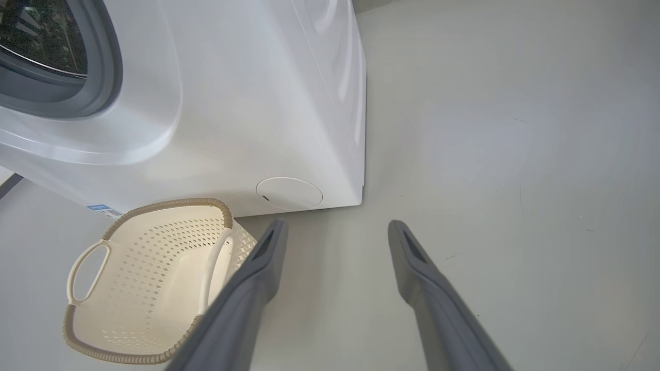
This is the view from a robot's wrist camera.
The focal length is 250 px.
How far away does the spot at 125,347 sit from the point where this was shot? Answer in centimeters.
36.2 cm
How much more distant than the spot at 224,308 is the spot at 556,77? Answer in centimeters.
38.4 cm
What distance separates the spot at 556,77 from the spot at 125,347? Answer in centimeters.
84.9 cm
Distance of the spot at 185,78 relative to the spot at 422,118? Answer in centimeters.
41.7 cm
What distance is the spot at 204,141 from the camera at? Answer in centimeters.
30.6 cm
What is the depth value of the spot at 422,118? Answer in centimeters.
50.1 cm
